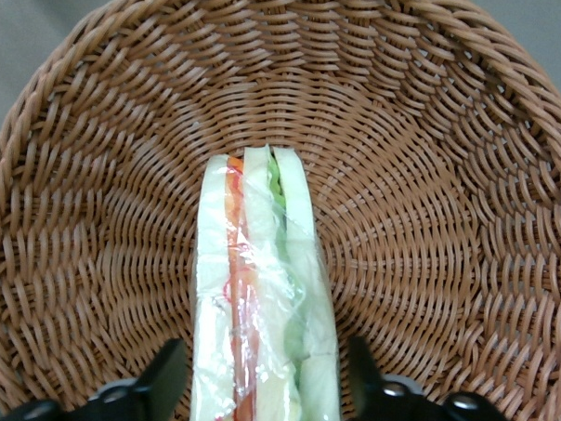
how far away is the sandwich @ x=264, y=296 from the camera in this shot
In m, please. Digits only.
0.125
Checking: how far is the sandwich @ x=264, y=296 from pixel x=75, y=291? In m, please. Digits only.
0.139
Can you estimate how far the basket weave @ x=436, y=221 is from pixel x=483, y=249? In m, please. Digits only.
0.031
